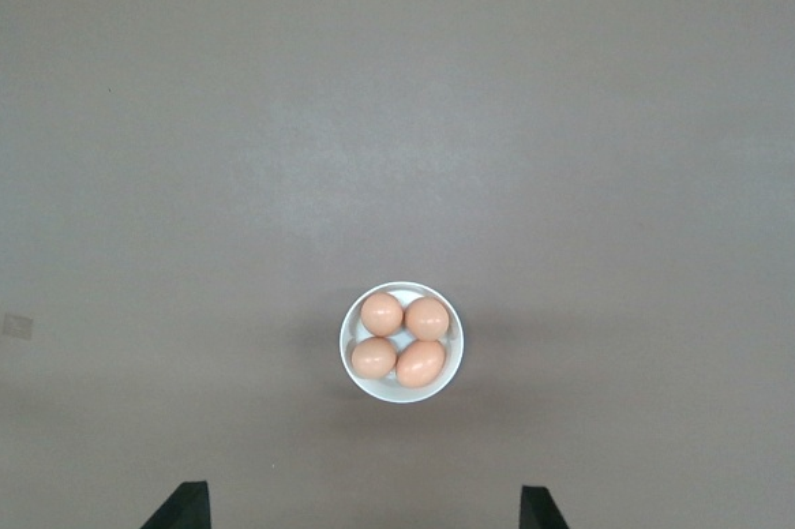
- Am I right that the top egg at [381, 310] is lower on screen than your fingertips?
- No
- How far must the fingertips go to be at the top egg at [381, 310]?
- Approx. 13 inches
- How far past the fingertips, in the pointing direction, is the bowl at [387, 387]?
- Approx. 14 inches
